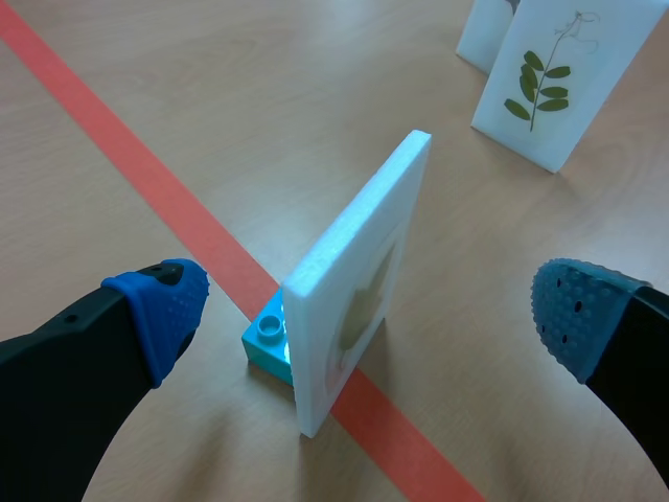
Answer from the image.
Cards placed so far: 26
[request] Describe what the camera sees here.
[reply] A white panel stands upright beside a small blue toy brick, between two dark gripper fingers with blue textured tips. A red stripe runs diagonally across the wooden-looking surface beneath them. At the top right, another white panel shows a sprig of green leaves.
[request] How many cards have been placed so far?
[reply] So far, 26 cards have been placed.
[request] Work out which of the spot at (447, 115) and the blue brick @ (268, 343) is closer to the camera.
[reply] blue brick @ (268, 343)
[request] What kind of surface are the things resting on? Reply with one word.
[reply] Table
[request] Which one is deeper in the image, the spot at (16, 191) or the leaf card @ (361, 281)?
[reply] spot at (16, 191)
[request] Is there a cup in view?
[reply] No, there is no cup in view.
